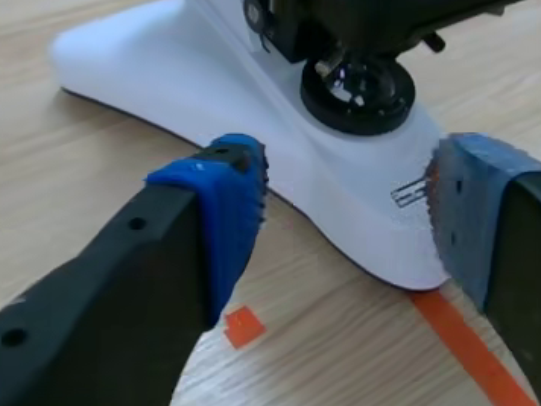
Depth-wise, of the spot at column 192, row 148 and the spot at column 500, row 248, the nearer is the spot at column 500, row 248.
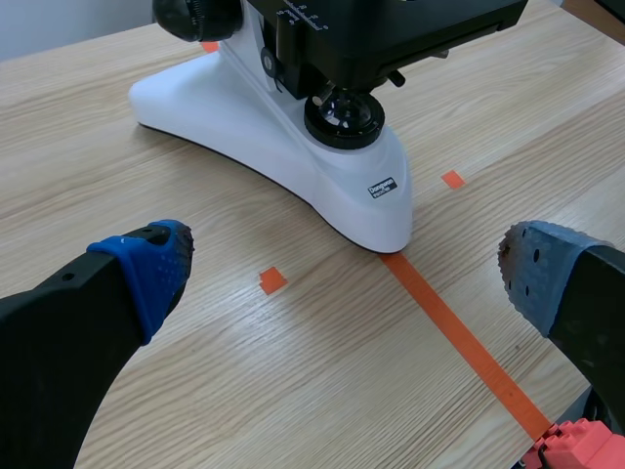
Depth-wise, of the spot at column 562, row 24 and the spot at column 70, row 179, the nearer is the spot at column 70, row 179.
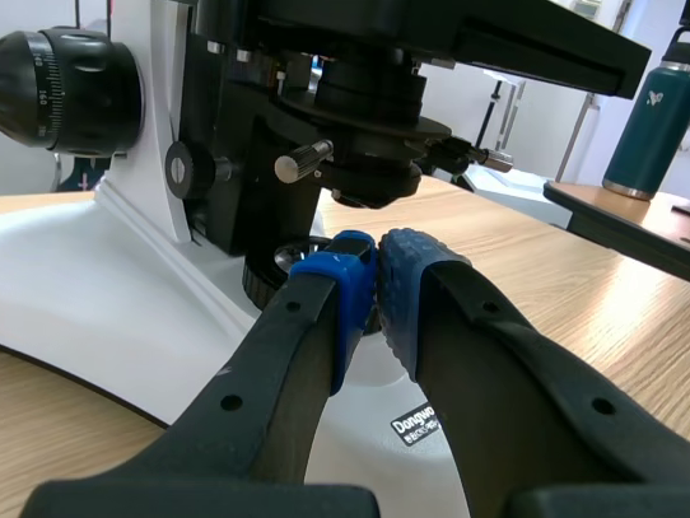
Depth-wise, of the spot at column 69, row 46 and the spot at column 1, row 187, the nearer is the spot at column 69, row 46.
